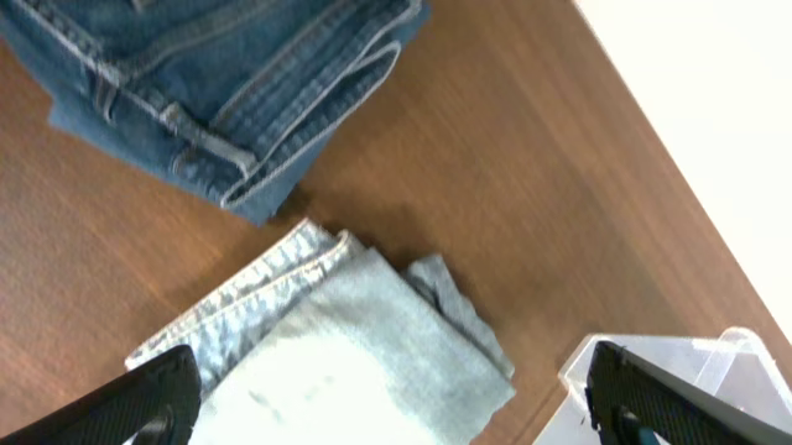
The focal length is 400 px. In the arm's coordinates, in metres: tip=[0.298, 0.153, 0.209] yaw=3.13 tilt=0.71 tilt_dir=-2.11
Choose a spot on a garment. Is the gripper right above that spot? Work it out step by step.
Garment: at (210, 87)
Going straight down, the gripper lands at: (281, 308)
Error right in the image ≈ -0.053 m
Error up in the image ≈ 0.138 m
Image right, in the arm's axes = (cos(yaw), sin(yaw)) = (cos(3.13), sin(3.13)) = (-1.000, 0.012)
Image up, in the arm's axes = (-sin(yaw), cos(yaw)) = (-0.012, -1.000)
Move = error right × image right + error up × image up = -0.053 × (-1.000, 0.012) + 0.138 × (-0.012, -1.000) = (0.051, -0.139) m
Goal = tip + move = (0.298, 0.153) + (0.051, -0.139) = (0.349, 0.014) m
Length of the move = √(0.051² + (-0.139)²) = 0.148 m
Lined up (within 0.02 m)? 0.148 ≥ 0.02, so no
